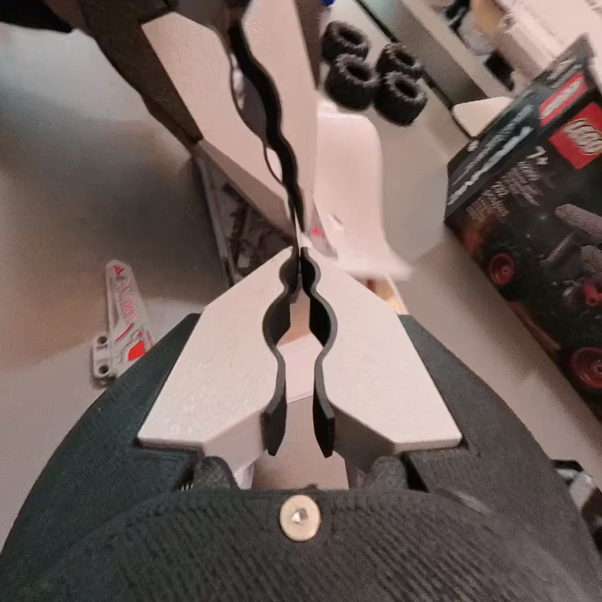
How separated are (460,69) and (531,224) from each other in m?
0.362

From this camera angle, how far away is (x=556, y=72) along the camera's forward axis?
25.0 cm

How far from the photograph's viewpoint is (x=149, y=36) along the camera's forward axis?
115mm

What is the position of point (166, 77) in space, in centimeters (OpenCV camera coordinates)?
(-5.0, -8.3, 12.1)

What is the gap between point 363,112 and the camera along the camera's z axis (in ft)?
1.151

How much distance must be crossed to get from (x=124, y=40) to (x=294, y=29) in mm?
66

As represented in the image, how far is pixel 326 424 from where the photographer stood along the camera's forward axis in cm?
7.5

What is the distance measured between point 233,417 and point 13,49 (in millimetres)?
329

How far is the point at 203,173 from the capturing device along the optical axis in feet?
0.786

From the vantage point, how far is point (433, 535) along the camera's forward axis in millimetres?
50

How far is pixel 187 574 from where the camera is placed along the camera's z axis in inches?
1.83

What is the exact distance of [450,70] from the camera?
46.6 cm

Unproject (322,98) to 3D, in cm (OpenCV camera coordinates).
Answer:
(2.2, -21.0, 33.8)

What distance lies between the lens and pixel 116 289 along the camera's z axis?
19.1cm

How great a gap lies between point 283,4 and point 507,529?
0.176 m

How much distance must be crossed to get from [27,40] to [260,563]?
362 mm

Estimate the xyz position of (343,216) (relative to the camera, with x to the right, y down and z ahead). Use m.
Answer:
(0.027, -0.055, 0.216)

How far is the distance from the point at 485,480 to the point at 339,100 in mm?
368
